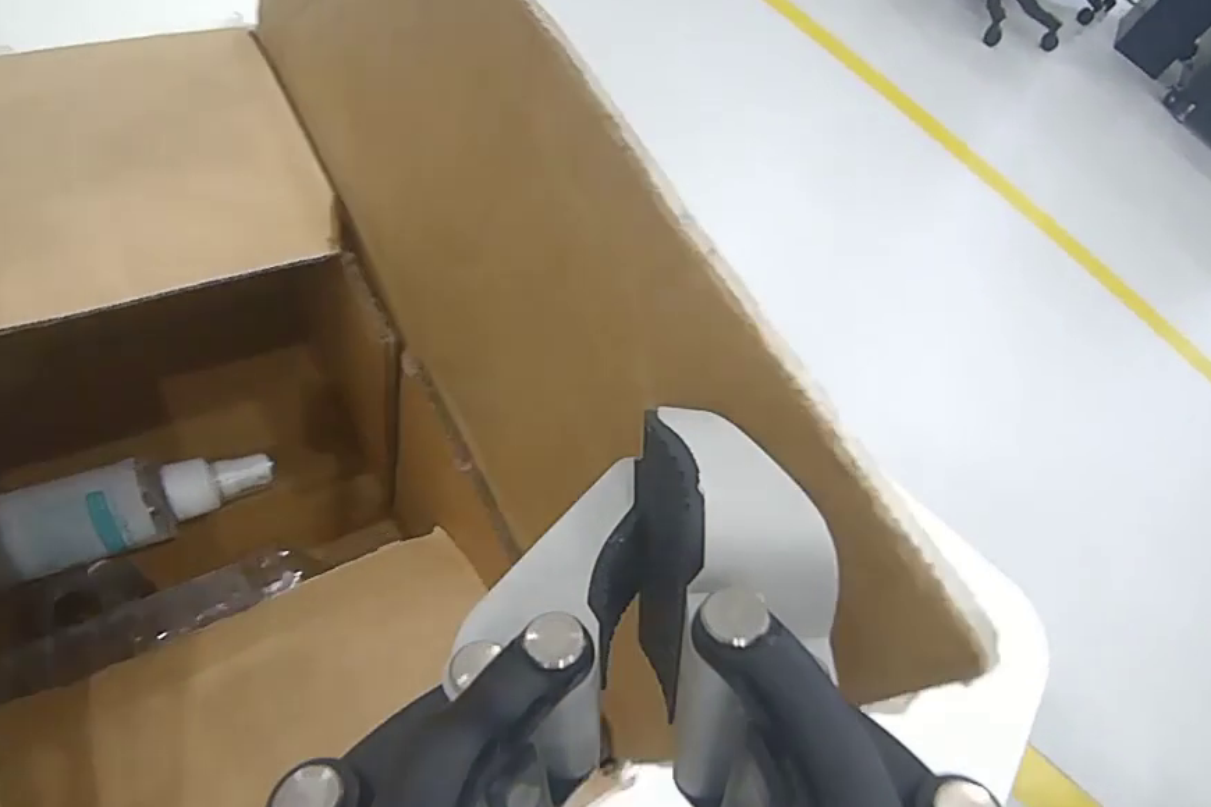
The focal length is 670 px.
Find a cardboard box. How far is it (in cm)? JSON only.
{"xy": [372, 242], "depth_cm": 22.1}
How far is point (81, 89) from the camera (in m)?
0.218
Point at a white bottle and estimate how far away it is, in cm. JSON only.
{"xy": [31, 533], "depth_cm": 25.9}
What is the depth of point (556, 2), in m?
1.564
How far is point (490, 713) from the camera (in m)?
0.078
